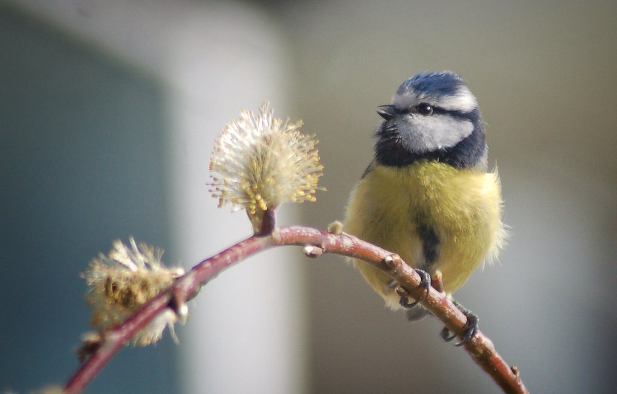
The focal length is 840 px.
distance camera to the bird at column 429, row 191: 25.4 cm
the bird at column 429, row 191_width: 4.6 cm
